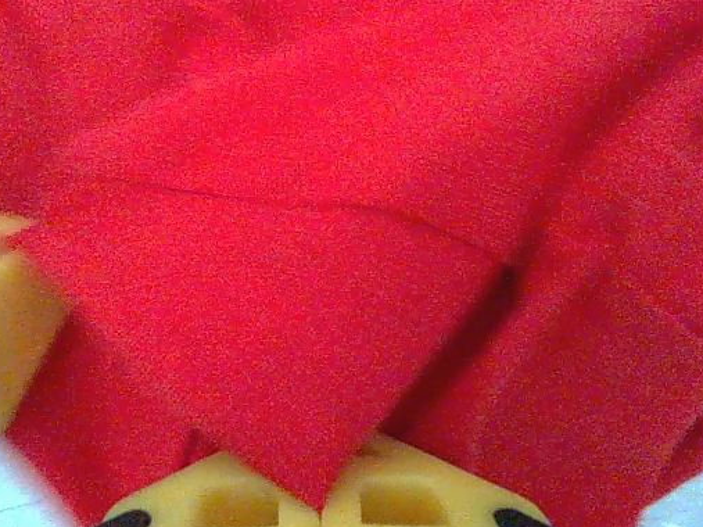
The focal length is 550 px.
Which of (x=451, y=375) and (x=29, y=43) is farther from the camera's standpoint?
(x=29, y=43)

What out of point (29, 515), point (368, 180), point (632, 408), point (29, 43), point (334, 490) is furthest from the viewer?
point (29, 515)

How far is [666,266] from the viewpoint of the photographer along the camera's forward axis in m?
0.112

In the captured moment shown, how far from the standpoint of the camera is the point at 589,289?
0.361ft

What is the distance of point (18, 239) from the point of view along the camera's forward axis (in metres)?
0.104

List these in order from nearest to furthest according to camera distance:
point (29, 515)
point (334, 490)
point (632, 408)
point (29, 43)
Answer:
point (334, 490) → point (632, 408) → point (29, 43) → point (29, 515)

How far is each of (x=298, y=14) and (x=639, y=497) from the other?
0.135 metres

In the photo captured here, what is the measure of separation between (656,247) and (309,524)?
8.8 cm

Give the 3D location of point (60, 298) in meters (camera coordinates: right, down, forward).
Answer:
(-0.062, 0.008, 0.112)

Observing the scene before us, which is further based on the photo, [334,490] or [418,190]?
[418,190]

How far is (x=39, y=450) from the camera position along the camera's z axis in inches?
4.63

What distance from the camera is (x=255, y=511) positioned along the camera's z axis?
0.072m

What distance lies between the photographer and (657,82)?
0.368 feet

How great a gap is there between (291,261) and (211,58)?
7.9 centimetres

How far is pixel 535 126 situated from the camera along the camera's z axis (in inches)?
4.10

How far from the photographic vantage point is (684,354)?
11.2cm

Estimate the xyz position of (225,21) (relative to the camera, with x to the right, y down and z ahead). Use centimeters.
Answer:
(-3.3, -6.3, 13.8)

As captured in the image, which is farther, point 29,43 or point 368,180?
point 29,43

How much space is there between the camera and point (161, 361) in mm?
80

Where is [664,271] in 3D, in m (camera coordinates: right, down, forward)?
(0.062, 0.001, 0.112)

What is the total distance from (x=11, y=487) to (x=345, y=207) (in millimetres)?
187

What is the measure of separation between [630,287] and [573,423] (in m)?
0.029
